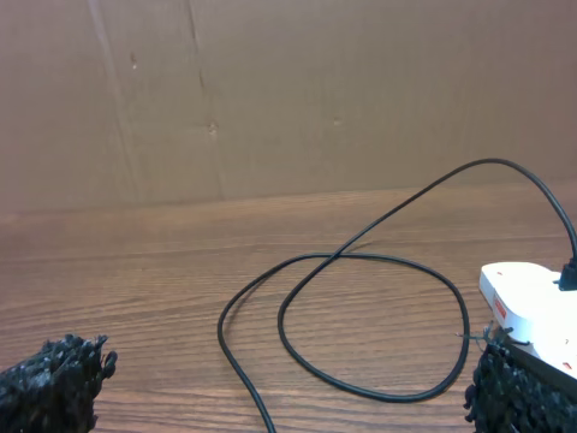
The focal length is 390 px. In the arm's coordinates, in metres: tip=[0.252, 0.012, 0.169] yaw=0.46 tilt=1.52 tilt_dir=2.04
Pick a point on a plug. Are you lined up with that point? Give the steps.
Plug: pixel (571, 277)
Spot straight below the gripper: below the picture
Error right in the picture ≈ 0.191 m
Error up in the picture ≈ 0.162 m
Picture right, in the arm's axes = (cos(yaw), sin(yaw)) = (cos(0.46), sin(0.46)) = (0.896, 0.444)
Picture up, in the arm's axes = (-sin(yaw), cos(yaw)) = (-0.444, 0.896)
Move = error right × picture right + error up × picture up = 0.191 × (0.896, 0.444) + 0.162 × (-0.444, 0.896) = (0.099, 0.230) m
New position = tip + move = (0.252, 0.012) + (0.099, 0.230) = (0.351, 0.242) m
Length of the move = √(0.099² + 0.230²) = 0.250 m
Lined up (within 0.02 m)? 0.250 ≥ 0.02, so no
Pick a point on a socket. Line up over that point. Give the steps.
Socket: pixel (536, 306)
Spot straight below the gripper: below the picture
Error right in the picture ≈ 0.165 m
Error up in the picture ≈ 0.156 m
Picture right, in the arm's axes = (cos(yaw), sin(yaw)) = (cos(0.46), sin(0.46)) = (0.896, 0.444)
Picture up, in the arm's axes = (-sin(yaw), cos(yaw)) = (-0.444, 0.896)
Move = error right × picture right + error up × picture up = 0.165 × (0.896, 0.444) + 0.156 × (-0.444, 0.896) = (0.079, 0.213) m
New position = tip + move = (0.252, 0.012) + (0.079, 0.213) = (0.331, 0.225) m
Length of the move = √(0.079² + 0.213²) = 0.227 m
Already lined up (within 0.02 m)? 0.227 ≥ 0.02, so no
